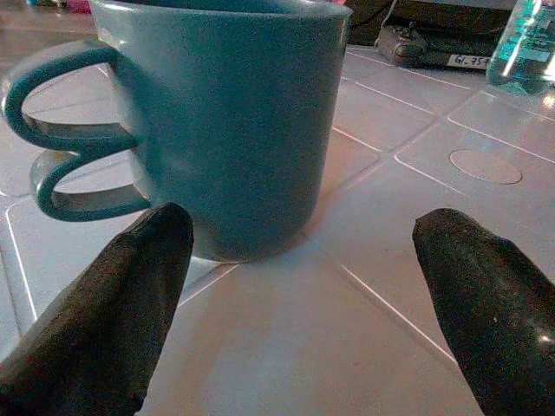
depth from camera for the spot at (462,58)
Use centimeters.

43 centimeters

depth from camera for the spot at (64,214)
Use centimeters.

11 centimeters

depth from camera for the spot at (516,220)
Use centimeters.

18 centimeters

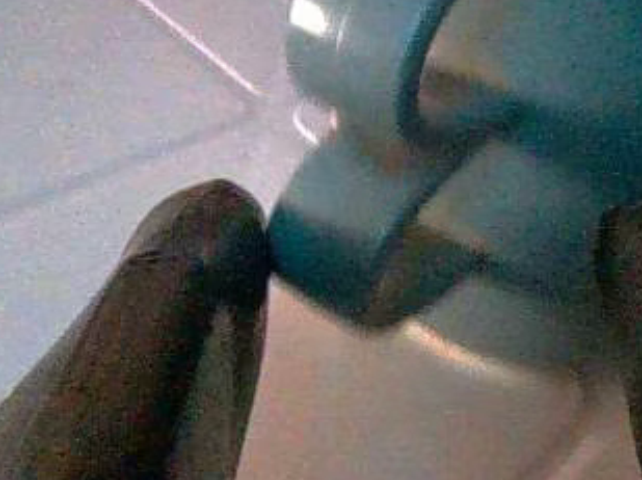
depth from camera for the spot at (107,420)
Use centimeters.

6 centimeters

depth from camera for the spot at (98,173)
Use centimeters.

19 centimeters

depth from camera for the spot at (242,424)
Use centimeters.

9 centimeters

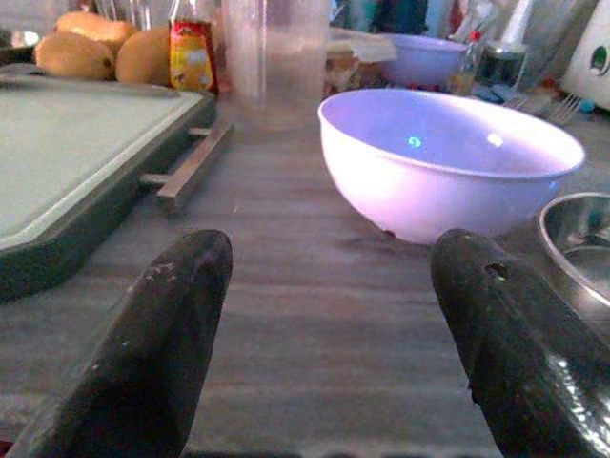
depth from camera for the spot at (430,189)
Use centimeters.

18 centimeters

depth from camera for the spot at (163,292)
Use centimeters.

7 centimeters

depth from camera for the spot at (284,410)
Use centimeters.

13 centimeters

